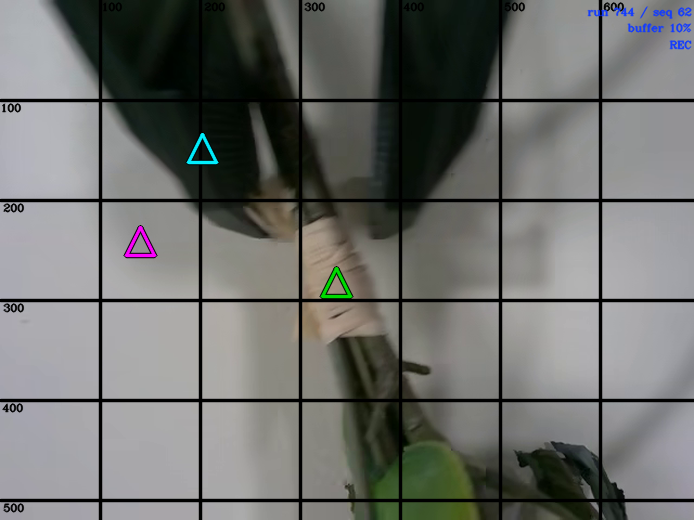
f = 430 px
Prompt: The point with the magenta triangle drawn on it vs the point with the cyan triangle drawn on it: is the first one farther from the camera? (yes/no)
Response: yes

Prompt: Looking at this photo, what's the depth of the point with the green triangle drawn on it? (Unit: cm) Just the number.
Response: 8.4

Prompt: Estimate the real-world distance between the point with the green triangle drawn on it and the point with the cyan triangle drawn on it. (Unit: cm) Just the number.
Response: 3.5

